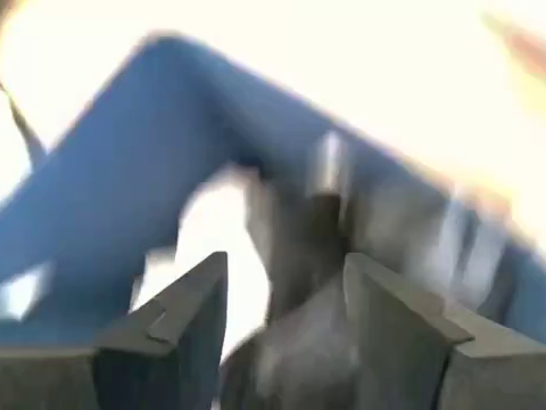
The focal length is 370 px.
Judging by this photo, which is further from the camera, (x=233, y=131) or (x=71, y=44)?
(x=71, y=44)

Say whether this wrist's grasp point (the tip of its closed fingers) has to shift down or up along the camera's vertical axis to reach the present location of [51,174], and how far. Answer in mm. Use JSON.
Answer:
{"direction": "up", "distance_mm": 38}

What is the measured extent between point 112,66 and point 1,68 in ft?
0.626

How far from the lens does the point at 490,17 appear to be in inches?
14.46

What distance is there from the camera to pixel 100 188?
26.0 cm

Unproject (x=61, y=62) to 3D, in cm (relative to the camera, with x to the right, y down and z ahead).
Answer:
(-28.9, -19.5, 48.6)

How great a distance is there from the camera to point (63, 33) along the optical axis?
1.593ft

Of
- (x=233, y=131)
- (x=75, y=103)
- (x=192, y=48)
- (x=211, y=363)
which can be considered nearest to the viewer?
(x=211, y=363)

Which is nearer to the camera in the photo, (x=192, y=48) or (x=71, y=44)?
(x=192, y=48)

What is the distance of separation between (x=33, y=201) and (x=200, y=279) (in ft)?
0.670

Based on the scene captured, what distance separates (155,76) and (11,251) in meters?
0.154

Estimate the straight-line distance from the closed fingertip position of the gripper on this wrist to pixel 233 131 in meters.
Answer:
0.219

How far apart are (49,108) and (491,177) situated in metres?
0.549

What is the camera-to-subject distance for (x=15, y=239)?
0.237 meters

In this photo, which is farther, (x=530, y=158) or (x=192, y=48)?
(x=530, y=158)

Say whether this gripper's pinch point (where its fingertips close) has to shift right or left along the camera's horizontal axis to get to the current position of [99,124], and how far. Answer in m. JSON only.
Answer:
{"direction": "left", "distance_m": 0.116}

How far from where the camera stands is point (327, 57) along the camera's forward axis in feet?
1.326

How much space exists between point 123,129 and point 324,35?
0.865ft

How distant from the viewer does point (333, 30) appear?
0.402m

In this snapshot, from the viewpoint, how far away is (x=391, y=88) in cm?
38.9

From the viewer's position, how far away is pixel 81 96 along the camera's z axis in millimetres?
478

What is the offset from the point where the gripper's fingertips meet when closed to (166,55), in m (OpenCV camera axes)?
(-0.071, -0.110, 0.112)

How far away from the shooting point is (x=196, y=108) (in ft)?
0.886

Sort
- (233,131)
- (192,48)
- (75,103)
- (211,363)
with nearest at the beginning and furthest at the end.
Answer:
(211,363) < (192,48) < (233,131) < (75,103)

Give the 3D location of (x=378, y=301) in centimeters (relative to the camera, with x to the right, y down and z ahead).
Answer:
(2.4, 2.2, 8.5)

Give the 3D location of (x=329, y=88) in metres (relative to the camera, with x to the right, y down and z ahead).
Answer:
(0.061, -0.127, 0.404)

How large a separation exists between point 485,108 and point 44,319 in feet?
1.459
